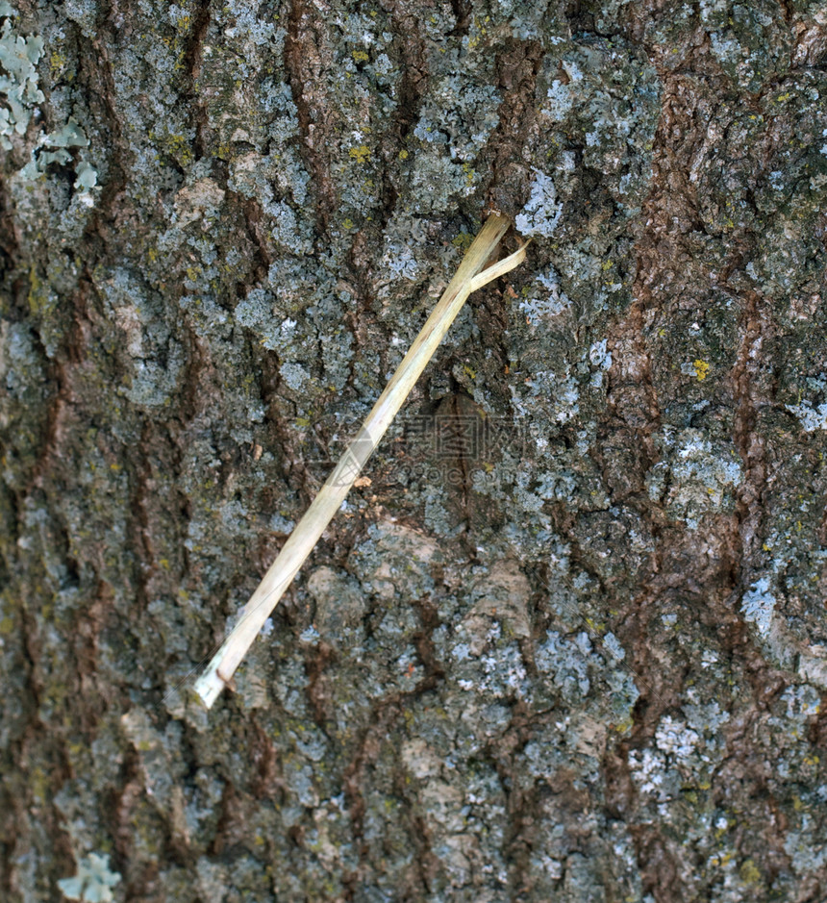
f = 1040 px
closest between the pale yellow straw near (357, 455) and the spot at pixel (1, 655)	the pale yellow straw near (357, 455)
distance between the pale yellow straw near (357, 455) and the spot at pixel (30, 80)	0.09 meters
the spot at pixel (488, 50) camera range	0.17 meters
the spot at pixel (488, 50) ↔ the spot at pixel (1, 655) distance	0.17 meters
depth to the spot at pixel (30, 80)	0.19 meters
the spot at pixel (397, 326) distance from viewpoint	0.19 meters
